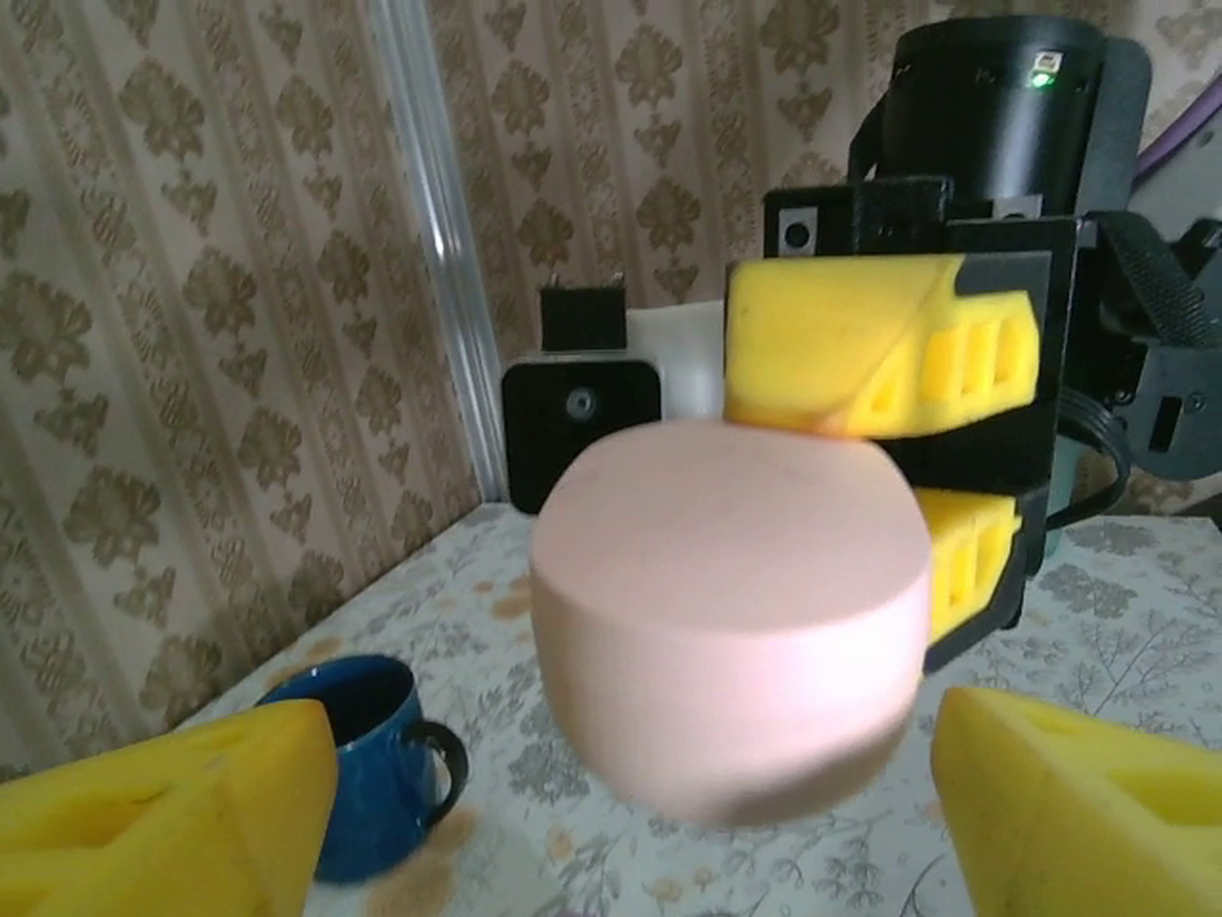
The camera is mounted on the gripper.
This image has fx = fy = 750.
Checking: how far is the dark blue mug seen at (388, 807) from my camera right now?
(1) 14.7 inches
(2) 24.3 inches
1
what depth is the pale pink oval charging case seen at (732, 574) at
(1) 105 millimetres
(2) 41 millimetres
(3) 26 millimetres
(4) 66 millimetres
4
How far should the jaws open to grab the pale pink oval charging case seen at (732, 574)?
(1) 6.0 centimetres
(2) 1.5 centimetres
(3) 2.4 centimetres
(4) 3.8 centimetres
4
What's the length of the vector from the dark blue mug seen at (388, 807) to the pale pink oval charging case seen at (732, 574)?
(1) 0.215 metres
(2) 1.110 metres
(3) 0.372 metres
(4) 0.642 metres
3
